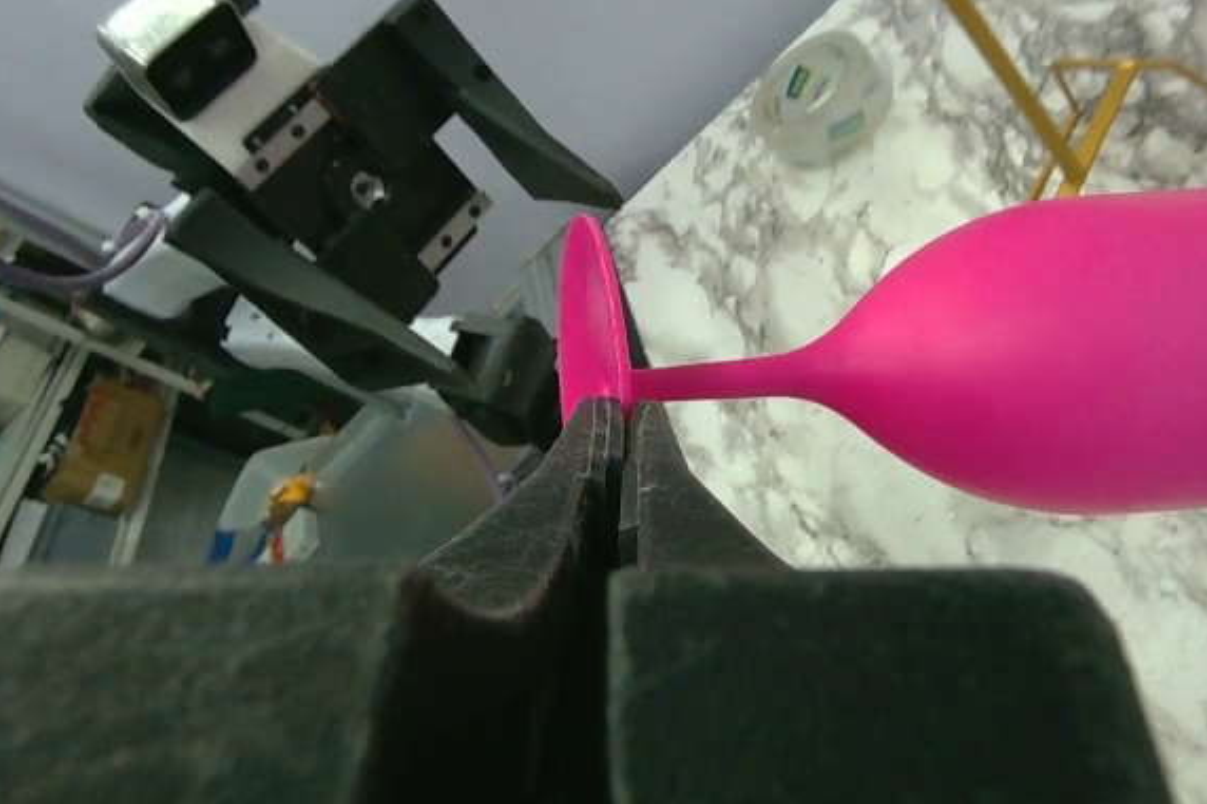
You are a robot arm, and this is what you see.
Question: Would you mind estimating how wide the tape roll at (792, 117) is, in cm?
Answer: 10.3cm.

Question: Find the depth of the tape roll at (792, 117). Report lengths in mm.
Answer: 706mm.

